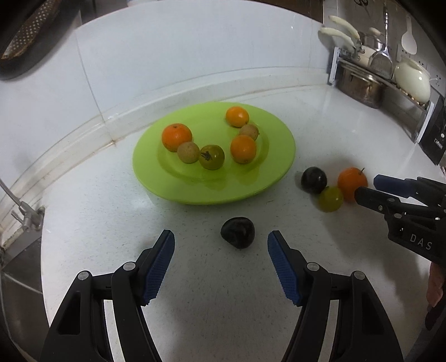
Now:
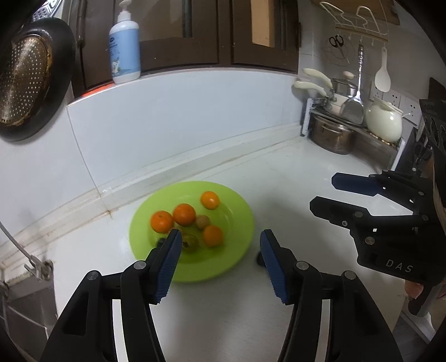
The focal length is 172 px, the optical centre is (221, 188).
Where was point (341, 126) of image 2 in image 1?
[370, 76]
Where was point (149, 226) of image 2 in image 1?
[160, 144]
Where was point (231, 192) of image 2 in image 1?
[261, 112]
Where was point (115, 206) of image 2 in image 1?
[121, 134]
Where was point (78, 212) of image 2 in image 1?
[78, 144]
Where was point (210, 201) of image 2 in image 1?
[238, 116]
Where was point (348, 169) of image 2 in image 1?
[378, 120]
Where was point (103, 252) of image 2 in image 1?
[100, 183]
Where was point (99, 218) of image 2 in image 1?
[102, 150]
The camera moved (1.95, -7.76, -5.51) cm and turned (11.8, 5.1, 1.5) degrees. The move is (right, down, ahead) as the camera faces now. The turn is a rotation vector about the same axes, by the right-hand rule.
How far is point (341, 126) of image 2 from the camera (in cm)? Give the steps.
Same point in image 1: (370, 76)
Lens distortion: too large to triangulate
Estimated depth ≈ 44.1 cm
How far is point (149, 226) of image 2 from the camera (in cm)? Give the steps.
Same point in image 1: (160, 144)
Lens distortion: too large to triangulate
Estimated depth ≈ 27.6 cm
